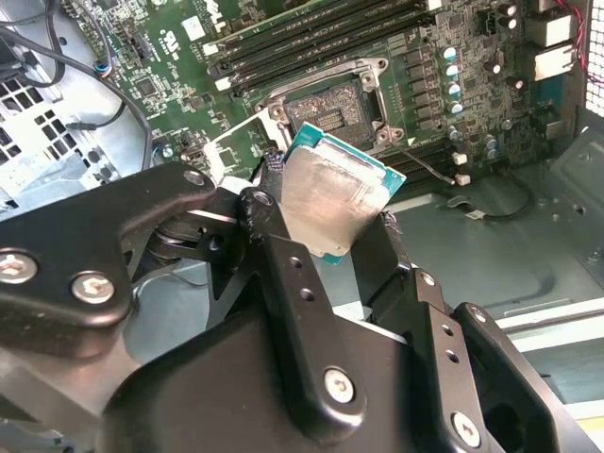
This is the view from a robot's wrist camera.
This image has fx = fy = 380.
Compute the norm of the vector from the spot at pixel (591, 233) to the spot at pixel (103, 77). Report lengths in inches. Answer: ~13.2 in
Compute the norm of the vector from the spot at pixel (109, 76) to the spot at pixel (418, 123). Report lengths in inches. Answer: ~9.2 in
Compute the norm of the vector from the spot at pixel (475, 79) to the spot at pixel (456, 35). Report lengths in inches. Answer: ~1.4 in
Need depth of the spot at pixel (475, 79) from the camera. Report lengths in inches. Answer: ~10.7 in
Has the spot at pixel (103, 77) got more than 22 in of space between it and the camera? Answer: Nope
Let me know the depth of the spot at pixel (456, 35). Report lengths in inches. Answer: ~10.0 in
Estimate depth: the spot at pixel (591, 233). Report lengths in inches. Answer: ~8.8 in
